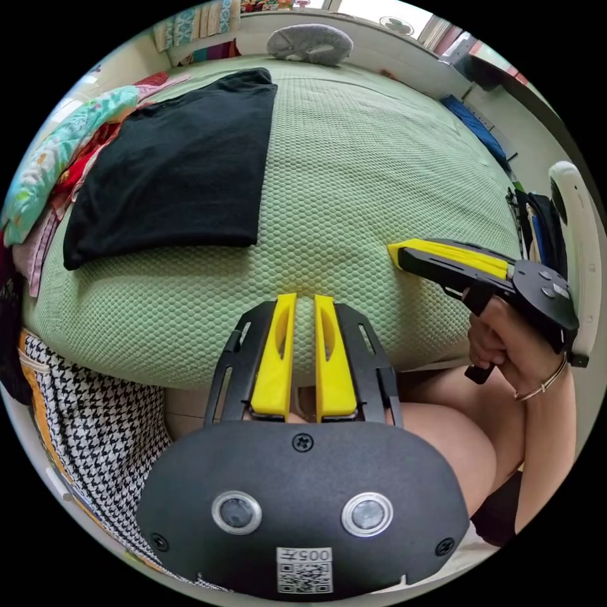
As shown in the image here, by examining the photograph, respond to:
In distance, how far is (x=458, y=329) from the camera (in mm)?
197

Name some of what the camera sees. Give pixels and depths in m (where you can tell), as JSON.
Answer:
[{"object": "grey cushion", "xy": [310, 43]}, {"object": "black short sleeve", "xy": [170, 171]}, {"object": "green bed", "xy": [355, 190], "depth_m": 0.185}]

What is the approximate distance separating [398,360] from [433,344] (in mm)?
57

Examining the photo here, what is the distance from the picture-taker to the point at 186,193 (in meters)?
0.13

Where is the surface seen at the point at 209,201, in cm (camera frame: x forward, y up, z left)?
(13.6, 10.1, 9.2)

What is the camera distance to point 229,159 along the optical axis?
13.6 cm

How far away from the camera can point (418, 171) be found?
0.21m

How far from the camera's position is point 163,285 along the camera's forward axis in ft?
0.47

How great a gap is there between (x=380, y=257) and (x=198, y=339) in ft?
0.68

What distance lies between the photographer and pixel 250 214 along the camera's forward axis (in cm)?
14.9

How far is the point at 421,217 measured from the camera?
7.68 inches

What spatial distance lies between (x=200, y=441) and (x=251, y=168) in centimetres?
21.7

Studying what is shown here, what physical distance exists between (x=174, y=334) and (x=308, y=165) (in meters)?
0.24

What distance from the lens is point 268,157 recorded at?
0.17 m

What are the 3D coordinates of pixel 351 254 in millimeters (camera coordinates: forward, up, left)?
(176, 55, -46)

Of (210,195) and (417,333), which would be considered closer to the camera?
(210,195)

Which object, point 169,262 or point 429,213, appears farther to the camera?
point 429,213
